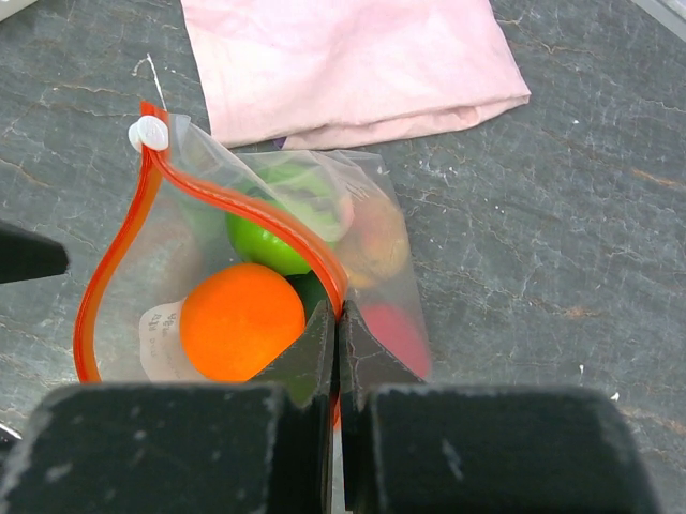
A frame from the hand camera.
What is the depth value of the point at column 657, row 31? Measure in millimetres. 460 millimetres
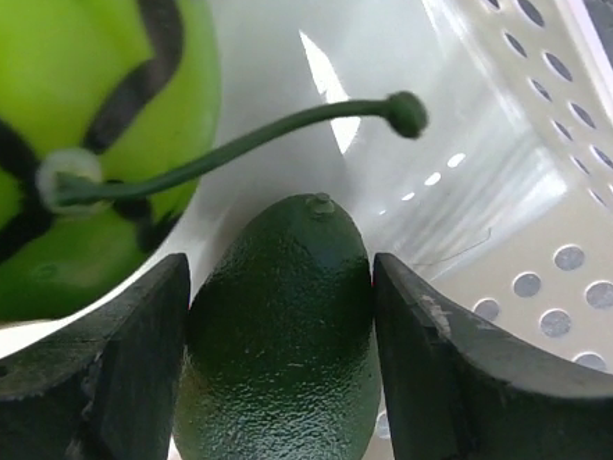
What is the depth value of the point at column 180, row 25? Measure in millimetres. 67 millimetres
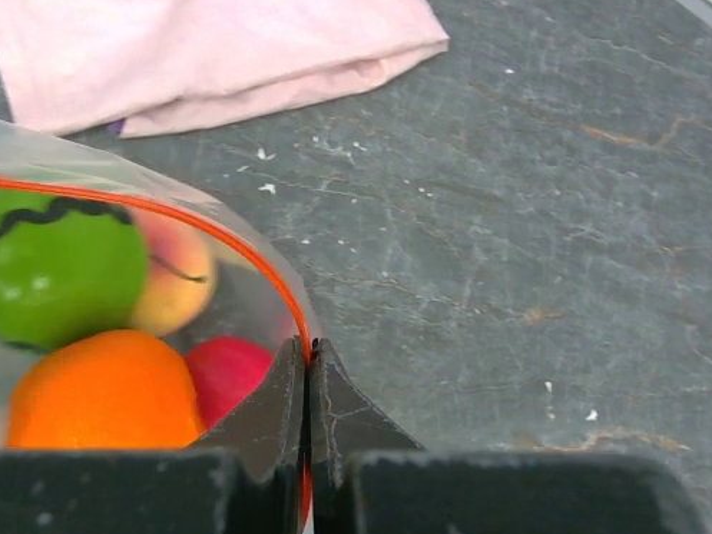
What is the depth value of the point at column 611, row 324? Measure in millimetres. 475 millimetres
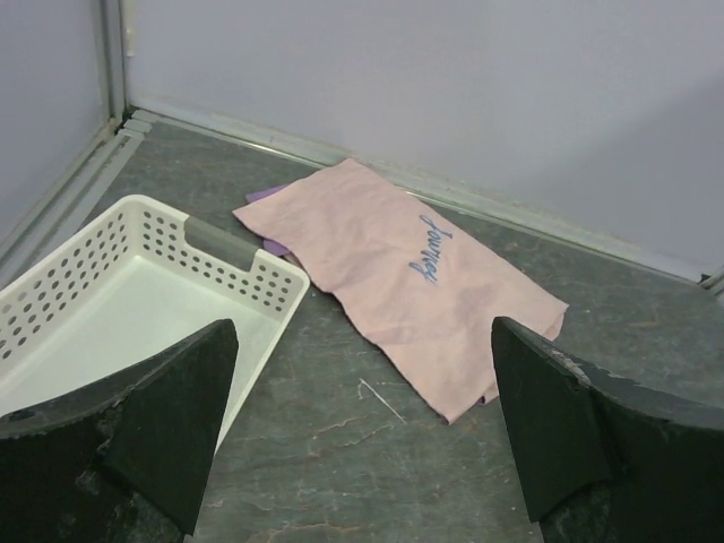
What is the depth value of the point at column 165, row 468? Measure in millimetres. 95 millimetres
